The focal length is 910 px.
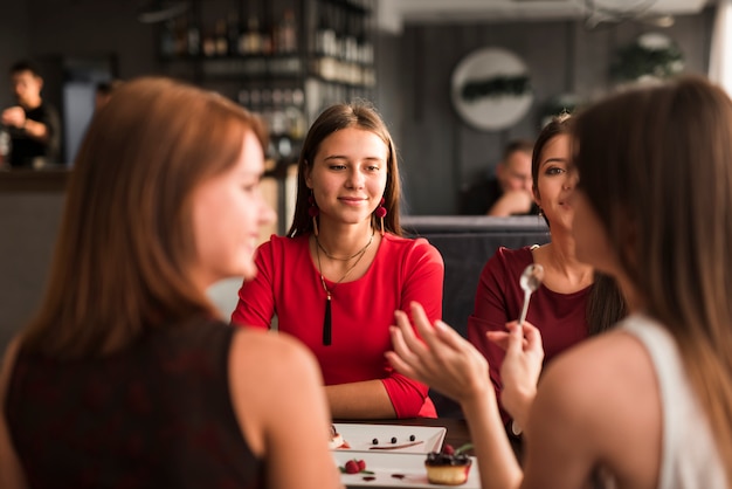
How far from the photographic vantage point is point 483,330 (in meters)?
2.25

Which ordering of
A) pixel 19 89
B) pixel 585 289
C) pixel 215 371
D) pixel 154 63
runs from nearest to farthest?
pixel 215 371, pixel 585 289, pixel 19 89, pixel 154 63

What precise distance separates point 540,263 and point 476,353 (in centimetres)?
117

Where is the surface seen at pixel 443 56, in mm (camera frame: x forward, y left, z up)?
(10992, -939, 2267)

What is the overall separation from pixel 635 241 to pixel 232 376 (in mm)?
499

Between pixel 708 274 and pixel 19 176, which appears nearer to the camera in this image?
pixel 708 274

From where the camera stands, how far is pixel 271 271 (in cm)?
238

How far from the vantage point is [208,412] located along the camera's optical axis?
954 millimetres

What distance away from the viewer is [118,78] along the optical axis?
962 cm

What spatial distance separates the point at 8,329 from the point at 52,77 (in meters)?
5.58

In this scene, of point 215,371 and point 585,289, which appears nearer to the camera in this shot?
point 215,371

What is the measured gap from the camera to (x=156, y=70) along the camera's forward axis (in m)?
9.44

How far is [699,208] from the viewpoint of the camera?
40.9 inches

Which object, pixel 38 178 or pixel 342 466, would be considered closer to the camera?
pixel 342 466

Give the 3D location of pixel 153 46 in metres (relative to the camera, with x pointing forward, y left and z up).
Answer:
(9.61, 2.24, 2.09)

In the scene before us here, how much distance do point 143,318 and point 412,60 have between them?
1035 cm

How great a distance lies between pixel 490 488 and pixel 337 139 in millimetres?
1260

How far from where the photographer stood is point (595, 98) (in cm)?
117

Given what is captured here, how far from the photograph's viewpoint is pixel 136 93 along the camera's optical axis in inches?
41.1

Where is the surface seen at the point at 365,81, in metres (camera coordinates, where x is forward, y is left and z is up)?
(9.17, 0.01, 1.64)

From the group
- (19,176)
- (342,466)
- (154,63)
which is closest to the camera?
(342,466)

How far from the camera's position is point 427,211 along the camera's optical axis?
37.2 feet

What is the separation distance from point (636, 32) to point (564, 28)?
819mm
